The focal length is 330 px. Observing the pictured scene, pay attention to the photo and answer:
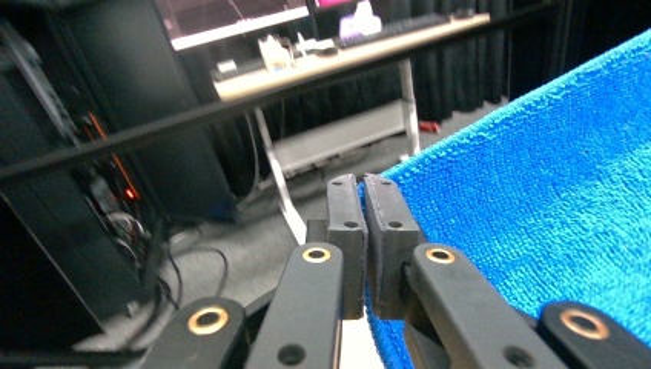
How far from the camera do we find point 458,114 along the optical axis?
241.3 cm

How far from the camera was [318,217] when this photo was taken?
64.58 inches

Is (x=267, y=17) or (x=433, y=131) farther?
(x=433, y=131)

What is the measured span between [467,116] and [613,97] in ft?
7.847

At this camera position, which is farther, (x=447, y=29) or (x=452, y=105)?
(x=452, y=105)

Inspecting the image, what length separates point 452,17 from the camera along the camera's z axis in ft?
4.201

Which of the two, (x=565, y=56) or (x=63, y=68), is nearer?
(x=565, y=56)

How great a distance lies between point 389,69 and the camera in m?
2.034

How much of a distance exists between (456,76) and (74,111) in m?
2.210

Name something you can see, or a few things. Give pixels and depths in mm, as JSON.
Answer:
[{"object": "towel", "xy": [538, 200], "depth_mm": 172}]

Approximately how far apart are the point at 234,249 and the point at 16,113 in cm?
91.7

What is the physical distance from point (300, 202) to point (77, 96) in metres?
1.114

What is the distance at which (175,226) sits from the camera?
1.824 m

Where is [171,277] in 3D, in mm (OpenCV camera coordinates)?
(-688, 410, 1475)

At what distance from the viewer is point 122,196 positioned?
1592 mm

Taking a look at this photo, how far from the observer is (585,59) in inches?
47.50

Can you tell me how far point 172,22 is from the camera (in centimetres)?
116.5

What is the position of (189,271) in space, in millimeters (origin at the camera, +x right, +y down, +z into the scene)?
(-610, 386, 1486)
